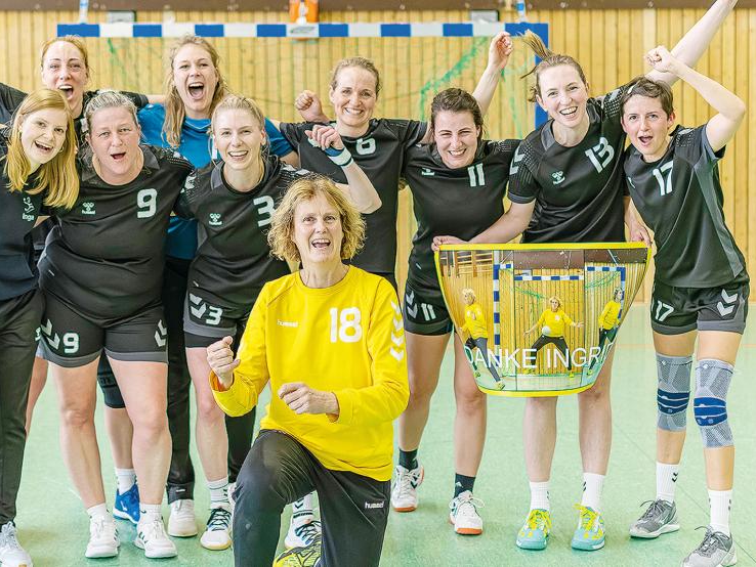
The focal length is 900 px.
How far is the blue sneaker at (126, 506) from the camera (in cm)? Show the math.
Edge pixels: (133, 483), (133, 524)
Actual span parallel to the image plane: about 17.0 cm
Span in pixels = 524 - 483 = 41 px
Distance = focal length * actual span / span in pixels = 900 * 17.0 / 41 = 373.2 cm
